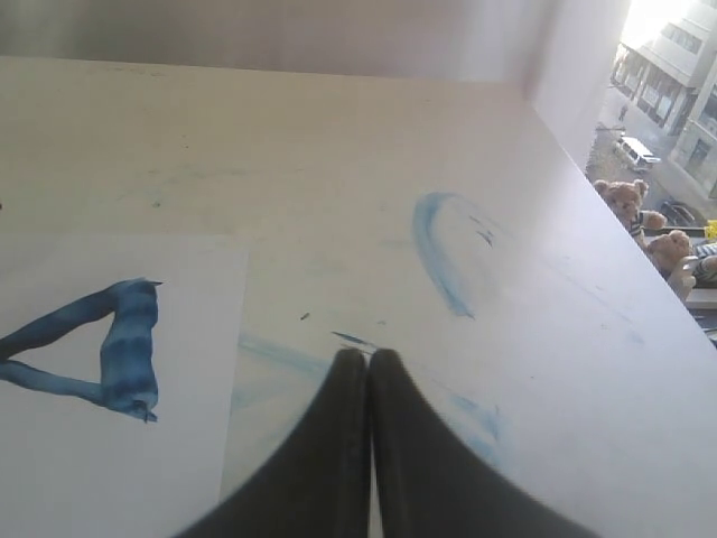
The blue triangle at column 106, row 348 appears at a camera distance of 31.0 centimeters.
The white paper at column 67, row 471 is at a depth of 25.0 centimeters.
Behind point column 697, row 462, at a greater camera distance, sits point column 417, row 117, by 32.8 centimeters.
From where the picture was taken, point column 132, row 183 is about 44.9 centimeters away.
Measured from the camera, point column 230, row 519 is 6.4 centimeters away.
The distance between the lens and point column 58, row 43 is 70.6 centimeters.
